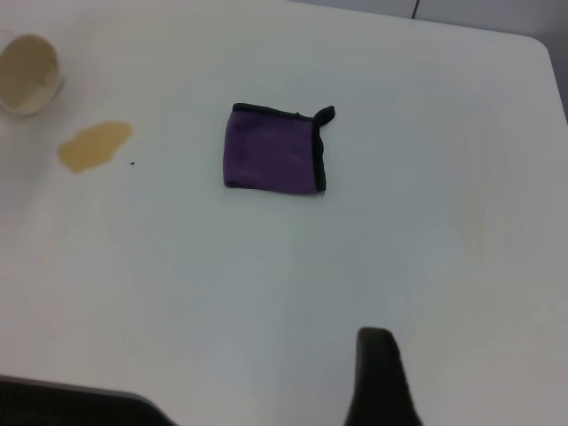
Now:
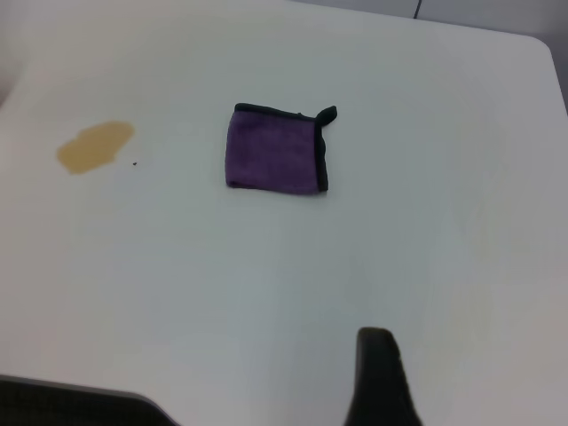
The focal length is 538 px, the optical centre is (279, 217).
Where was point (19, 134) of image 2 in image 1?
[17, 133]
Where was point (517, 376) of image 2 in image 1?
[515, 376]
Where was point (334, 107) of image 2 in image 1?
[332, 107]
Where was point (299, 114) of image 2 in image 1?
[297, 113]
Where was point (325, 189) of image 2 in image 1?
[323, 189]
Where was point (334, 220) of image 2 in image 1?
[332, 220]
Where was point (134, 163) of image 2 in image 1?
[132, 163]
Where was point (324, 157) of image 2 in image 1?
[322, 157]
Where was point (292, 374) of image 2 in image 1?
[289, 373]
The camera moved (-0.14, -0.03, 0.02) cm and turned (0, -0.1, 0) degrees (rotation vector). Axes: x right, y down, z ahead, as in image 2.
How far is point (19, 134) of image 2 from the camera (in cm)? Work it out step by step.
Match in image 1: (17, 133)
Lens distortion: small
Corrected for the turn = (17, 133) rotated by (0, 0.1, 0) degrees = (18, 133)
Disparity in x = 18 - 19 = -1 px, too small to triangulate
Depth ≈ 60.5 cm
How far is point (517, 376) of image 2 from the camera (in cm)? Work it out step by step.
Match in image 1: (515, 376)
Lens distortion: small
Corrected for the turn = (515, 376) rotated by (0, 0.1, 0) degrees = (516, 376)
Disparity in x = 516 - 517 = -1 px, too small to triangulate
Depth ≈ 49.5 cm
